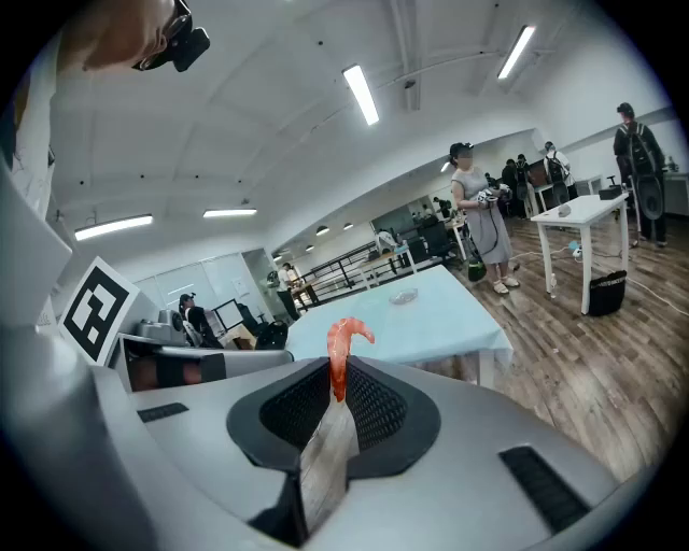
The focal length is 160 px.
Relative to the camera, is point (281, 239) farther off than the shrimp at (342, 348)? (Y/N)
Y

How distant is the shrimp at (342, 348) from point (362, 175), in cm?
about 389 cm

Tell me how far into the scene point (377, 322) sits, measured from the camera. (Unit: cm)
about 73 cm

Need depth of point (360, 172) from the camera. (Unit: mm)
about 3214 mm

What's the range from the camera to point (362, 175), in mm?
about 3219 mm

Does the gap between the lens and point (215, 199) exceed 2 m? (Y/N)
Y

